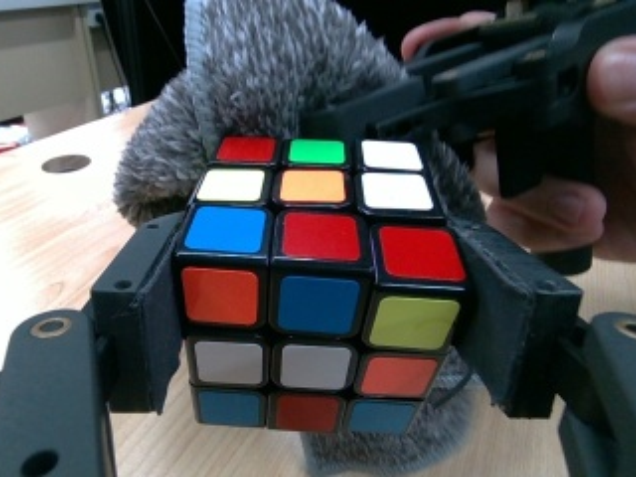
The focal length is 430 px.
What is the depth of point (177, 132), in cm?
13.7
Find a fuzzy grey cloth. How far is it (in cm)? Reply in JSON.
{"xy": [285, 56], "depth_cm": 12.5}
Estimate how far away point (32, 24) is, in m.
1.500
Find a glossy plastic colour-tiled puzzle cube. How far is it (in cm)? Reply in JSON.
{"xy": [322, 279], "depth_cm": 7.9}
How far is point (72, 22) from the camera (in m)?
1.609
